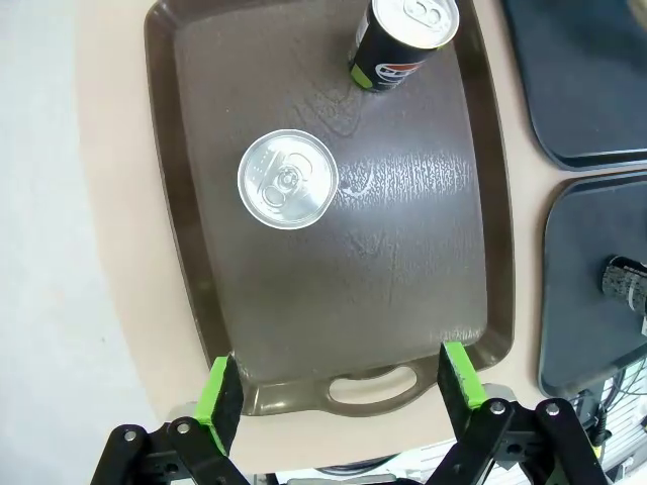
The can at [288, 177] lies at a distance from the brown tray at [356, 295] of about 168 mm.
The estimated width of the can at [288, 177] is 52 mm.
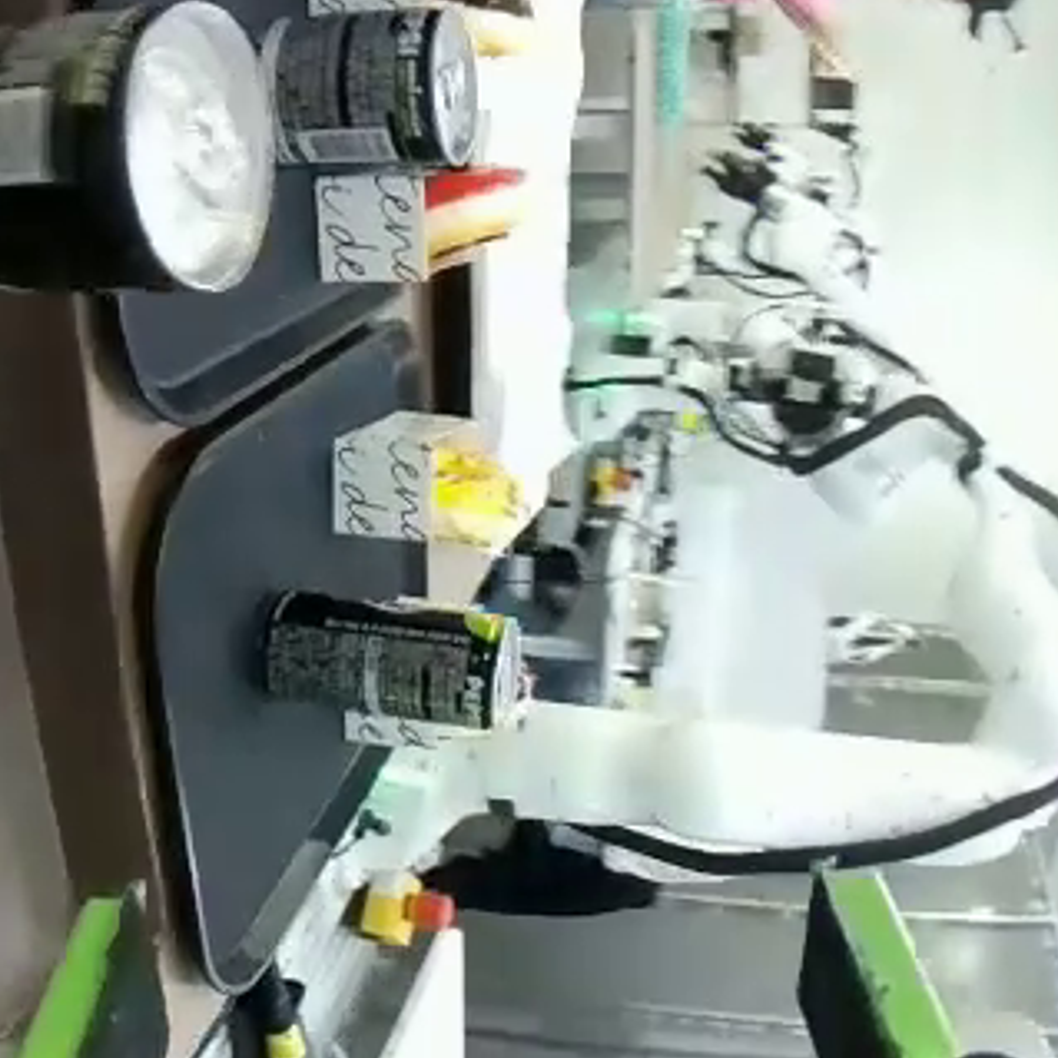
The estimated width of the dark soda can at [389, 658] is 49 mm.
